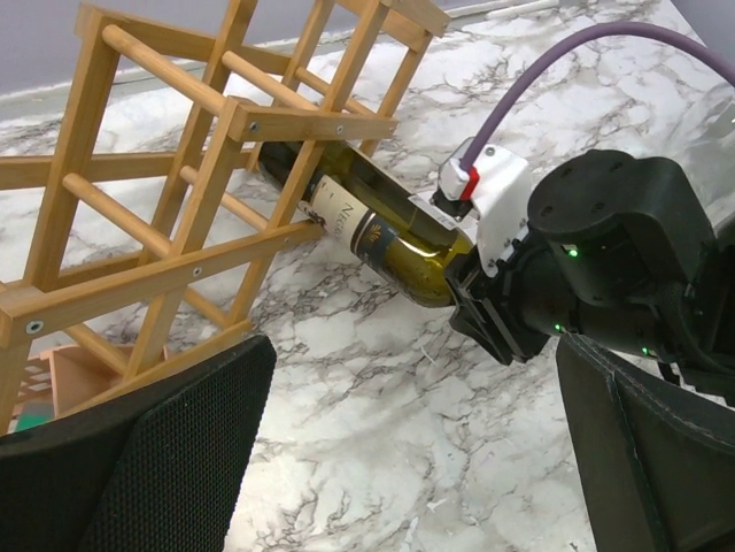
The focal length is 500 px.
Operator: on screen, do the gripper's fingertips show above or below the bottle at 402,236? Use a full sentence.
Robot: The gripper's fingertips appear below the bottle at 402,236 in the picture.
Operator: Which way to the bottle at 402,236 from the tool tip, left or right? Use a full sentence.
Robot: With the gripper as reference, the bottle at 402,236 sits to the left.
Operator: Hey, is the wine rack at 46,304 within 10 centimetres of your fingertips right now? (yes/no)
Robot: No.
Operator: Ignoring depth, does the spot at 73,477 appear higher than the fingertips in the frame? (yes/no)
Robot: No.
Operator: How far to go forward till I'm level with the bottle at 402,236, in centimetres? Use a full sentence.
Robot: The remaining forward travel before the fingers are even with the bottle at 402,236 is 20.0 centimetres.
